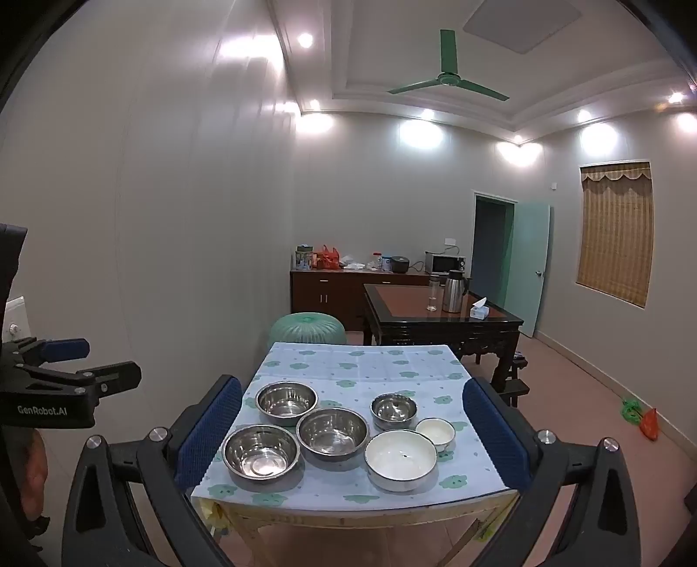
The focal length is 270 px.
Tell me the distance between the camera and the surface at <294, 269>. Roughly is fine.
3.3 metres

which is deeper the surface at <497, 265> or the surface at <262, 330>
The surface at <497, 265>

what depth is the surface at <492, 497> at
Roughly is fine.
0.4 metres

If you measured from the camera, how much farther would the surface at <421, 271> be than the surface at <463, 292>? Roughly is fine.
2.0 metres

Estimate the distance from the camera to the surface at <317, 129>. Roughly is fine.
3.2 metres

